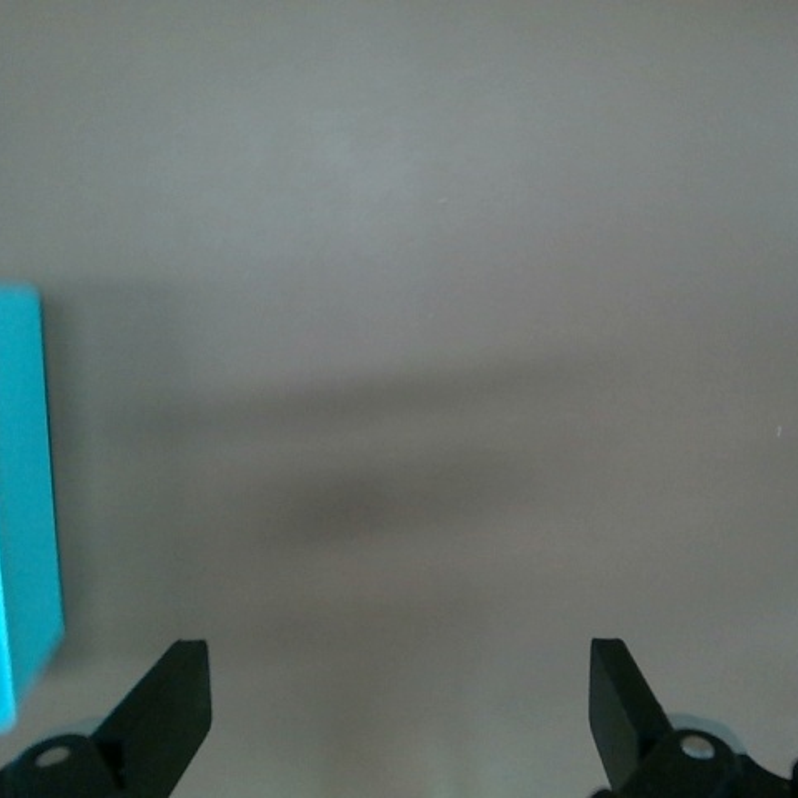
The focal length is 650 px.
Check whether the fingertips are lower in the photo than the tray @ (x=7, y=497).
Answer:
yes
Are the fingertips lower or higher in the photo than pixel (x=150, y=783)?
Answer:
higher
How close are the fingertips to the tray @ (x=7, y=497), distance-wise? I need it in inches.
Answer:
16.0 in
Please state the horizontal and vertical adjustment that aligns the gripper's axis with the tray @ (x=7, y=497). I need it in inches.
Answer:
11.6 in left / 1.0 in down
